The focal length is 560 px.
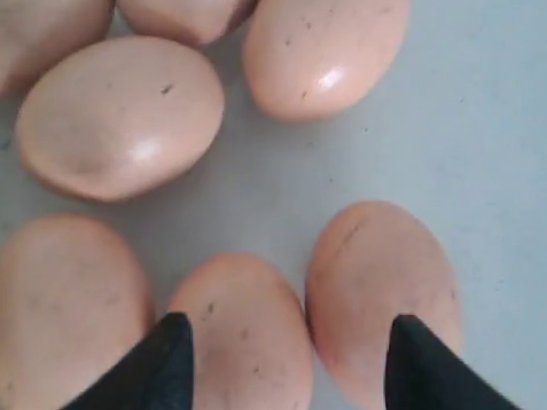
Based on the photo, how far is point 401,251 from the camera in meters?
0.14

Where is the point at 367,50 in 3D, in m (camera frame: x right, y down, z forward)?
(0.026, -0.042, 0.153)

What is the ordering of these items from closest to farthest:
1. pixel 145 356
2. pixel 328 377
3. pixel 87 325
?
pixel 145 356 < pixel 87 325 < pixel 328 377

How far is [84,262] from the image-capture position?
0.14m

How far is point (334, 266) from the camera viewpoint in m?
0.15

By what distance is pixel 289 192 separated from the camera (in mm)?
186

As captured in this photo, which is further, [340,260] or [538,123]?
[538,123]

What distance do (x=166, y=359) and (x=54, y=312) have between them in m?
0.05

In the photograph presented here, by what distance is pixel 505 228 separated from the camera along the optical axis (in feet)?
0.62

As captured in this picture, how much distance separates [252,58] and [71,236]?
0.07m

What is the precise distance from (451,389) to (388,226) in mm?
64

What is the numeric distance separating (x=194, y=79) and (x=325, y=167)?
0.191 ft

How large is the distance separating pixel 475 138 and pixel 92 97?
12.7 cm

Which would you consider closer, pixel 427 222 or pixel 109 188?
pixel 109 188

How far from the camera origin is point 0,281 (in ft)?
0.45

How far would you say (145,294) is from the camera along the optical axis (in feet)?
0.49

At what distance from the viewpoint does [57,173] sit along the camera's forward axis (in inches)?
5.79

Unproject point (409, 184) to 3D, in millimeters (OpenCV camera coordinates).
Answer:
(46, -7, 190)

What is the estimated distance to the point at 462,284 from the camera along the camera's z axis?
18.5cm

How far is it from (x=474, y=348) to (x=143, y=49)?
5.32 inches

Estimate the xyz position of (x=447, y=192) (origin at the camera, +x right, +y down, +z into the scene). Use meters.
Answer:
(0.059, -0.004, 0.191)

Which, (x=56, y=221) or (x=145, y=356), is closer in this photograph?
(x=145, y=356)

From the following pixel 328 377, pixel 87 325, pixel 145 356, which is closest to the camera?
pixel 145 356
